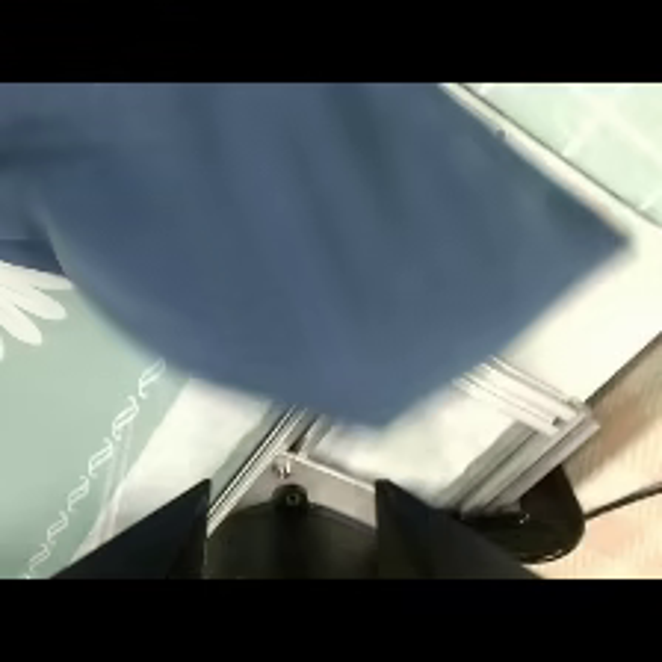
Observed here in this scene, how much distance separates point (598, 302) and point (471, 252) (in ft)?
0.324

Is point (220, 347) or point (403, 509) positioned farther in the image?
point (220, 347)

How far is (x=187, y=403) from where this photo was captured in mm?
408

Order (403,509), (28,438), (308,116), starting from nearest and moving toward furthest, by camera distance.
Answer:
(403,509) < (308,116) < (28,438)

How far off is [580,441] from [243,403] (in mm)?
221

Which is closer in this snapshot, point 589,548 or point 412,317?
point 412,317

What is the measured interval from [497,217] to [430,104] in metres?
0.067

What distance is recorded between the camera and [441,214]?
333mm

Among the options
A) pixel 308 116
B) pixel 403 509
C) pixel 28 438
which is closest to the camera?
pixel 403 509

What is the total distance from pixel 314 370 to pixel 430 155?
0.419 ft

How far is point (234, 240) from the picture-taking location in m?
0.331

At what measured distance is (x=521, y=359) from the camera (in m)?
0.407

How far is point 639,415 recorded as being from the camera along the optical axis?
439 millimetres

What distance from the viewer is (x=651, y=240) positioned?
37.0 centimetres

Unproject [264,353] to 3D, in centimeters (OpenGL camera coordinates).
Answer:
(-1.2, 0.8, -36.5)

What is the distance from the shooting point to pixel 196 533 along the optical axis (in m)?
0.174

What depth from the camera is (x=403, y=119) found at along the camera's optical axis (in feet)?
1.013

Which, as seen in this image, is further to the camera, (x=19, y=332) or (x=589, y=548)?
(x=589, y=548)

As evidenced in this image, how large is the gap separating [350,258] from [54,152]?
14.9 centimetres

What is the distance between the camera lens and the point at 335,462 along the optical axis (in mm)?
444

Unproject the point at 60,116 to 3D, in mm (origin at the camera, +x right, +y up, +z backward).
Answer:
(-102, 113, -306)

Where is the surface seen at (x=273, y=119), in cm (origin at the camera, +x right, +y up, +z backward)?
(-0.6, 11.1, -30.3)

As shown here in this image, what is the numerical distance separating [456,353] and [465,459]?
0.103 metres
